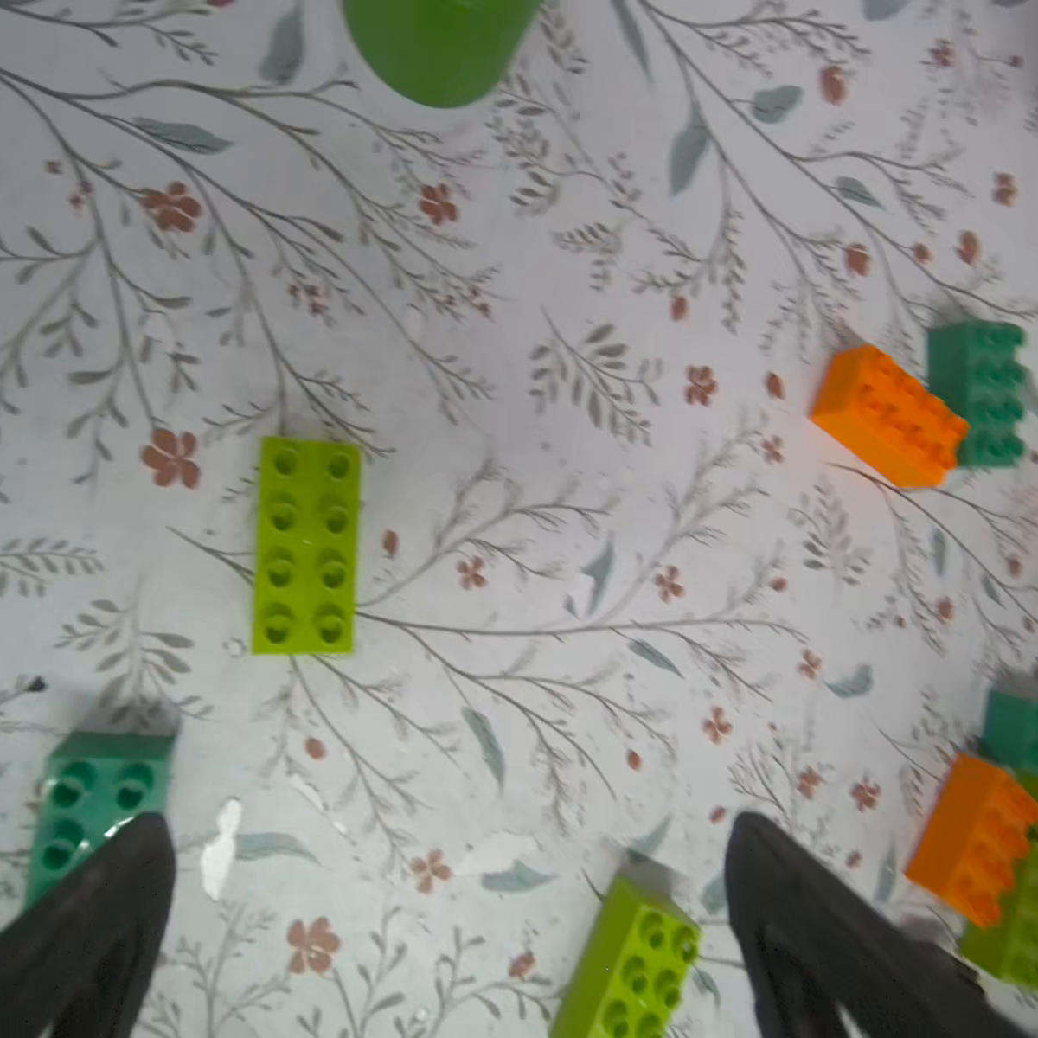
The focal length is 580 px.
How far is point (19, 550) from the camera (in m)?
0.180
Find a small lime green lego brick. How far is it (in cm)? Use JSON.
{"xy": [621, 1000], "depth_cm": 21.8}
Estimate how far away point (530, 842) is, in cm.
22.9
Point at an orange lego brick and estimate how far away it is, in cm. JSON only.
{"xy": [881, 413], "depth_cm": 25.2}
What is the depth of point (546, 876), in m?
0.231
